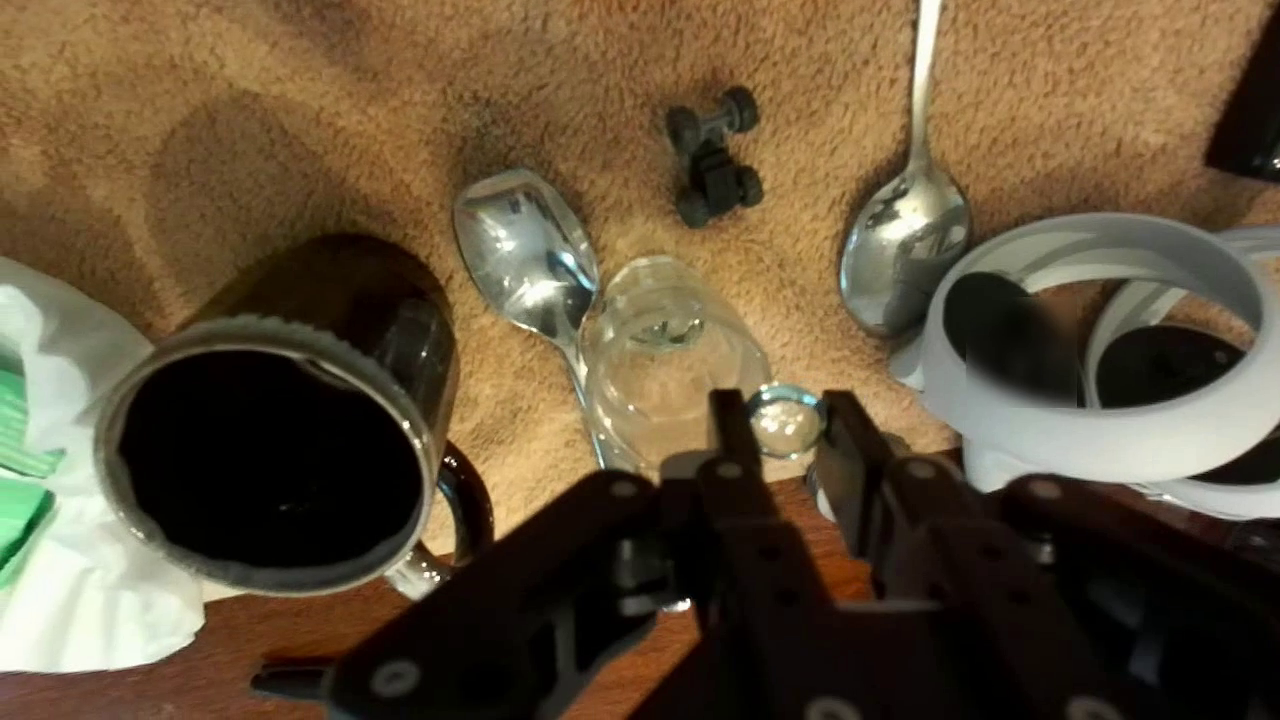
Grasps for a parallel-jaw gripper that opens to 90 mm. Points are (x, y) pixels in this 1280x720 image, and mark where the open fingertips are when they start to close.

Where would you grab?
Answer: [[609, 141], [808, 122]]

